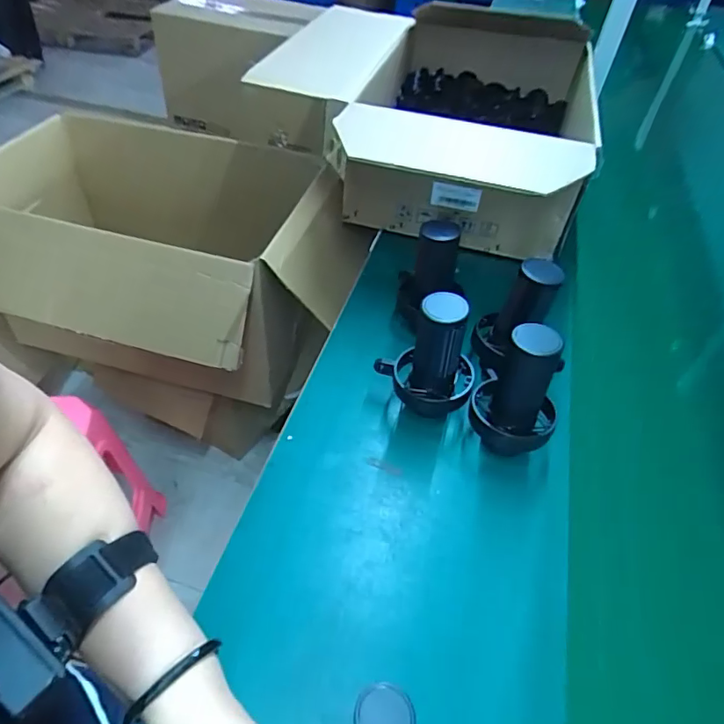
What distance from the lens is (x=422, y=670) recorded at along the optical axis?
18.88 inches

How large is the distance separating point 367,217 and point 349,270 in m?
0.11

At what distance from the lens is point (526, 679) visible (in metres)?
0.47

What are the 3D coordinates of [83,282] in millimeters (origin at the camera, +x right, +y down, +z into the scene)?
(-480, -137, 878)

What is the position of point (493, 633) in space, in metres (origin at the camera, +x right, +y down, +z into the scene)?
(0.123, 0.256, 0.504)

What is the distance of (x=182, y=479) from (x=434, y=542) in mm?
1051

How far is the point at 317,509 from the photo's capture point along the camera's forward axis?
1.917ft

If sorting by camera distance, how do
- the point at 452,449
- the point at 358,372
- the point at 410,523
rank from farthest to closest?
the point at 358,372
the point at 452,449
the point at 410,523

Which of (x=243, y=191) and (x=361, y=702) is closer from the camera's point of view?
(x=361, y=702)

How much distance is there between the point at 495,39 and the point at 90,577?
4.594 ft

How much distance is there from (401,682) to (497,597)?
12.6cm

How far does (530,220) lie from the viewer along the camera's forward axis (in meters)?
0.94

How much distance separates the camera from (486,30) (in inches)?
47.80

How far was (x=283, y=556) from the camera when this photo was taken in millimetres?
537

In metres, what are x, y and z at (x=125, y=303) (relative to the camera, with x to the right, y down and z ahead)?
(-0.410, -0.101, 0.885)

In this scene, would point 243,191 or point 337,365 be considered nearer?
point 337,365

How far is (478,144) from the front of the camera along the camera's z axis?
0.90 metres

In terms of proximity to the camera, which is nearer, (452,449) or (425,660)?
(425,660)

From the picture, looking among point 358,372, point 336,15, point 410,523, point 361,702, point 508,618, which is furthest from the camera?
point 336,15

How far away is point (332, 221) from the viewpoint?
1013mm

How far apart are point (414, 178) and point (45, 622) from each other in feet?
2.74

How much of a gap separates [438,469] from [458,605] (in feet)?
0.55

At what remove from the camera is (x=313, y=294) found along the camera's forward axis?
105.1 centimetres
